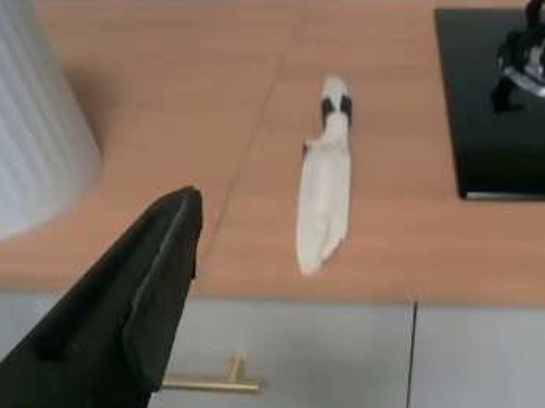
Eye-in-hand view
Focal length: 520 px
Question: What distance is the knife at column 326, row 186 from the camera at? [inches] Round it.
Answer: 16

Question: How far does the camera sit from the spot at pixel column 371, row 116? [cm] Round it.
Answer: 49

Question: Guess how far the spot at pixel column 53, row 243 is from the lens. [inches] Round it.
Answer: 17

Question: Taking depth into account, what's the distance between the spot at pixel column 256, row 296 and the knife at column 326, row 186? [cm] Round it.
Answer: 11

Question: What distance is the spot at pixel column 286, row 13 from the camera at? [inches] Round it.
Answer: 27

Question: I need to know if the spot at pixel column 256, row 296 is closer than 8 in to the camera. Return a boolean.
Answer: False

